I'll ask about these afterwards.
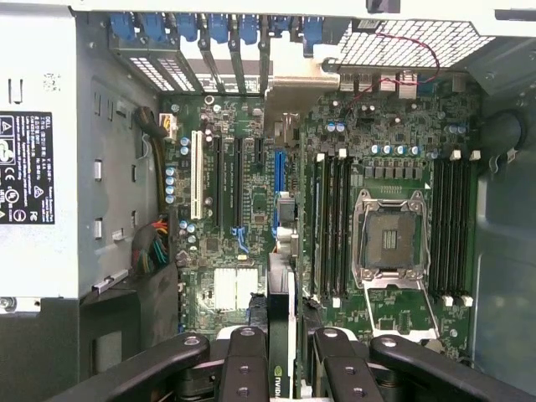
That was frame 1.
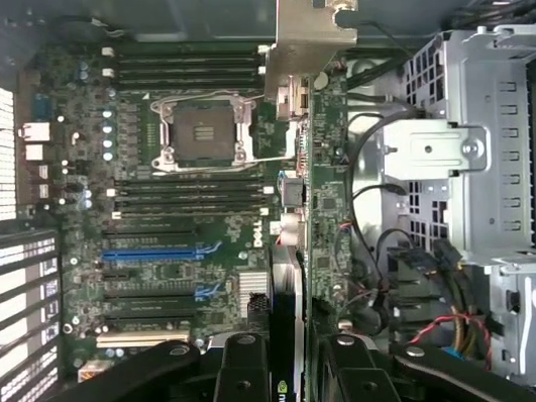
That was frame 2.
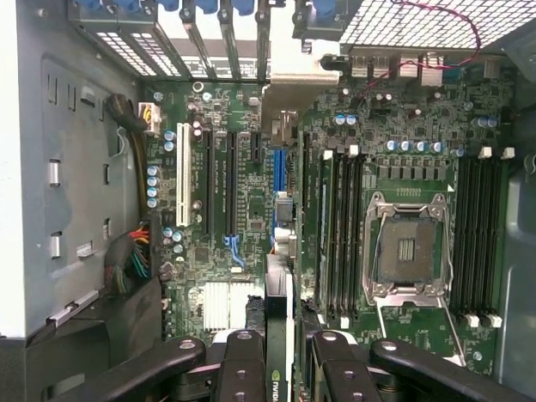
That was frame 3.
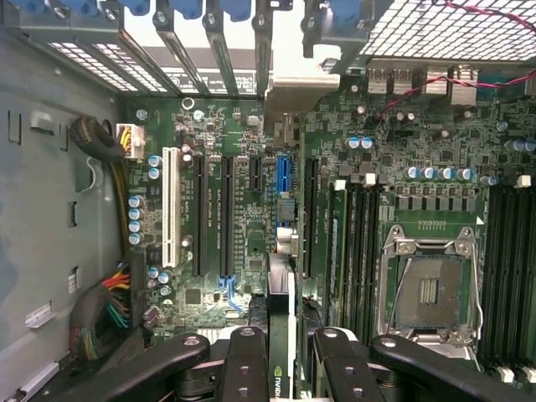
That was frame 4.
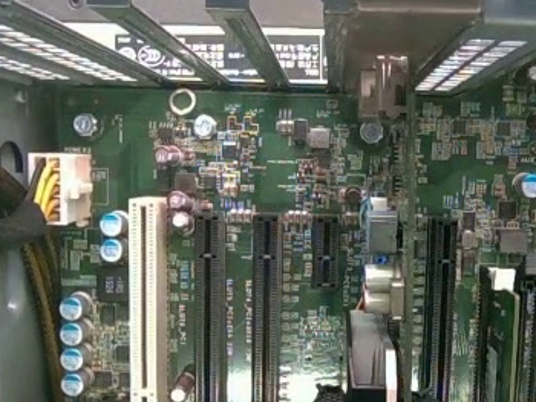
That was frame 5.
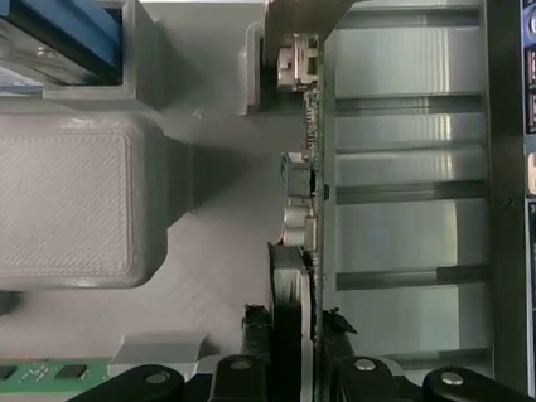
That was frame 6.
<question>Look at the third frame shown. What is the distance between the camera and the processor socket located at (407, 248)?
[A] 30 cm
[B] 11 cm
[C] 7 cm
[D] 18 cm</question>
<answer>[A] 30 cm</answer>
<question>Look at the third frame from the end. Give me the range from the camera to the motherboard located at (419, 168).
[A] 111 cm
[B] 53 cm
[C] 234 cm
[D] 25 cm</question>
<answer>[D] 25 cm</answer>
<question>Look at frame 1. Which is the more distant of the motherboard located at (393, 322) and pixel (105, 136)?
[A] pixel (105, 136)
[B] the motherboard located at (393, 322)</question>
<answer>[B] the motherboard located at (393, 322)</answer>
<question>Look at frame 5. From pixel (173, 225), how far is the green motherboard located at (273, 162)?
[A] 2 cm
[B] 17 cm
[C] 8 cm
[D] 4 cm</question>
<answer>[D] 4 cm</answer>
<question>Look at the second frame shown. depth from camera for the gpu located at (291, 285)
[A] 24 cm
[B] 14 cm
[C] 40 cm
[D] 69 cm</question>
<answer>[B] 14 cm</answer>
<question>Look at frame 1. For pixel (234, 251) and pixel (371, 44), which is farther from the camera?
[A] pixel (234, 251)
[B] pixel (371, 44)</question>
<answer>[A] pixel (234, 251)</answer>
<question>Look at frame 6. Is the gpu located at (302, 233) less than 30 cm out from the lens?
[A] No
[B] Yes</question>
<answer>[B] Yes</answer>
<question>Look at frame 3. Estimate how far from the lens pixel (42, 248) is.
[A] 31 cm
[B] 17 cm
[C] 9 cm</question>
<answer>[B] 17 cm</answer>
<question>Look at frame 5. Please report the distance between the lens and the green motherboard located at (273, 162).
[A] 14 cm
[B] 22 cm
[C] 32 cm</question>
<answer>[B] 22 cm</answer>
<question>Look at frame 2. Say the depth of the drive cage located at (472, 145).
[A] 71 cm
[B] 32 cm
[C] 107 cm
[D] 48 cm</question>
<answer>[B] 32 cm</answer>
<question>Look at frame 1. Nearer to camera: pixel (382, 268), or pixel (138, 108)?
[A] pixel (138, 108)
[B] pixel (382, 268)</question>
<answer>[A] pixel (138, 108)</answer>
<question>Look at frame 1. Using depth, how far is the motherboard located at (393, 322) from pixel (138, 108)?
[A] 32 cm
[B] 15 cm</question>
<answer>[A] 32 cm</answer>
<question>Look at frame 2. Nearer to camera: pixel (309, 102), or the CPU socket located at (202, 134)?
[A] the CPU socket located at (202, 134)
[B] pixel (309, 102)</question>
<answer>[B] pixel (309, 102)</answer>
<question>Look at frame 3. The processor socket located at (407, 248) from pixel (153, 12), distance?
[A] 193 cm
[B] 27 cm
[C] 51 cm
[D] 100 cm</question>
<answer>[B] 27 cm</answer>
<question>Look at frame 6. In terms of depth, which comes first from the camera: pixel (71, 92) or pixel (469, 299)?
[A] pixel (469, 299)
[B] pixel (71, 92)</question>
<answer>[B] pixel (71, 92)</answer>
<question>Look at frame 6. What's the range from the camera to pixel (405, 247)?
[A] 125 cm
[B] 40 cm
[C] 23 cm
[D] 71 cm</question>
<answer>[C] 23 cm</answer>
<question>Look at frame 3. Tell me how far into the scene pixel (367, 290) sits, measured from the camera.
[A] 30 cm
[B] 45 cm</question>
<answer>[A] 30 cm</answer>
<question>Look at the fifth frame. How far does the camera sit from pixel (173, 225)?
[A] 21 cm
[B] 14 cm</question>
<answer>[A] 21 cm</answer>
